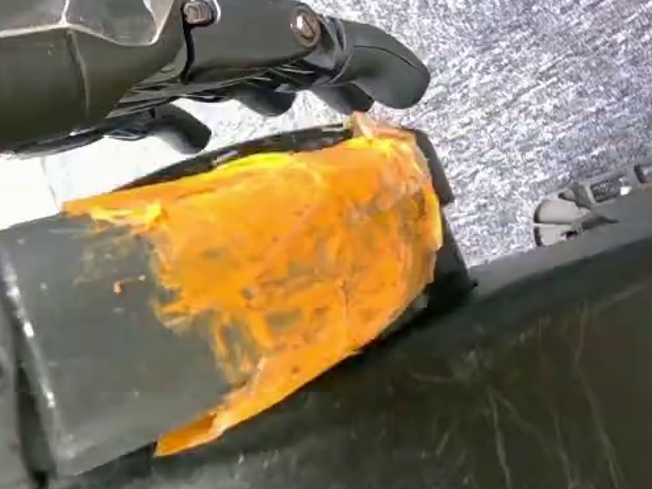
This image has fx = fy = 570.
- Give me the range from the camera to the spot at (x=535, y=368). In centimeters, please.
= 9.1
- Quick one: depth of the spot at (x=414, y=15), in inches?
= 26.8
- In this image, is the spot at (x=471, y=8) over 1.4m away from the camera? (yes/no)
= no
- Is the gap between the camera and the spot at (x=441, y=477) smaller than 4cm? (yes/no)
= no
